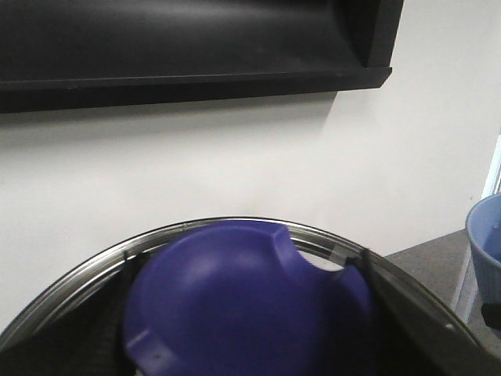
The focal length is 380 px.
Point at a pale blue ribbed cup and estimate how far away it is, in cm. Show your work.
Pixel: (484, 217)
Endpoints: (483, 200), (483, 301)
Apparent size = 301 - 200 = 101 px
Actual size ≈ 7.3 cm
Distance = focal length × actual size / apparent size = 380 × 7.3 / 101 = 27.5 cm
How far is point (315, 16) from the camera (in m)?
0.396
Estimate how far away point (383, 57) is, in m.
0.409
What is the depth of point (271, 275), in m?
0.103
